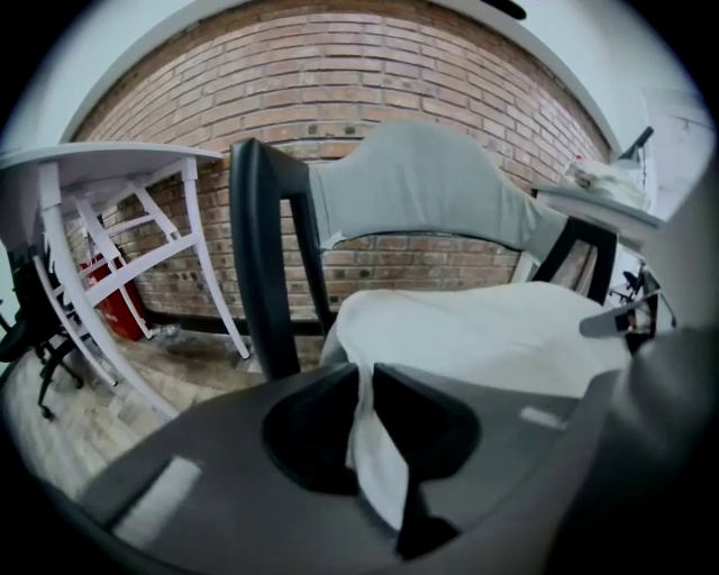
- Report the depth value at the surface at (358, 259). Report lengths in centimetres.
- Estimated at 60 cm.
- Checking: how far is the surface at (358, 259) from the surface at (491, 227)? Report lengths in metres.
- The distance is about 0.42 m.
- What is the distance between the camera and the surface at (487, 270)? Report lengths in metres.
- Close to 0.68 m.
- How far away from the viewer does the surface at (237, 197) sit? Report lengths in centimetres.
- Around 7 cm.
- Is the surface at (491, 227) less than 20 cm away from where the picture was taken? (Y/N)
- N
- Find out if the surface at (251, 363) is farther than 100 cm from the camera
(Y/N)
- N
